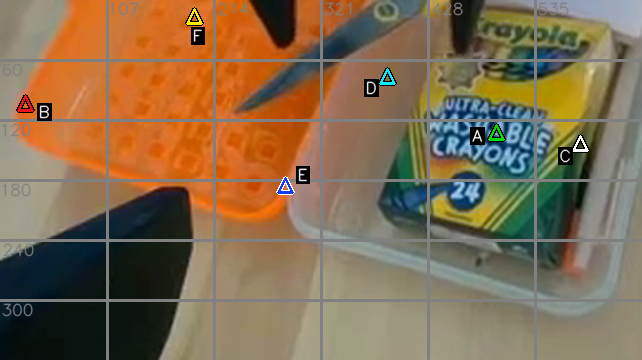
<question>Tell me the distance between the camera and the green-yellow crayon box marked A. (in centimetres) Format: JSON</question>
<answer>{"estimate_cm": 28.1}</answer>
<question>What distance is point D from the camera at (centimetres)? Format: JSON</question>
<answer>{"estimate_cm": 34.3}</answer>
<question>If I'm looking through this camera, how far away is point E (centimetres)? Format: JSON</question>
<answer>{"estimate_cm": 31.9}</answer>
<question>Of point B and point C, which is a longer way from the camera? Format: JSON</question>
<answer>{"estimate": "point B"}</answer>
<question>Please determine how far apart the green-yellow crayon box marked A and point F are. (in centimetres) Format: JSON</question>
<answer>{"estimate_cm": 18.2}</answer>
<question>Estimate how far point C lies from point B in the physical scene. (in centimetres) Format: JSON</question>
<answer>{"estimate_cm": 25.5}</answer>
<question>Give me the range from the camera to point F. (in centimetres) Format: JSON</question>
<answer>{"estimate_cm": 38.1}</answer>
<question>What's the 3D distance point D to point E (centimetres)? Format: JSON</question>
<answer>{"estimate_cm": 7.4}</answer>
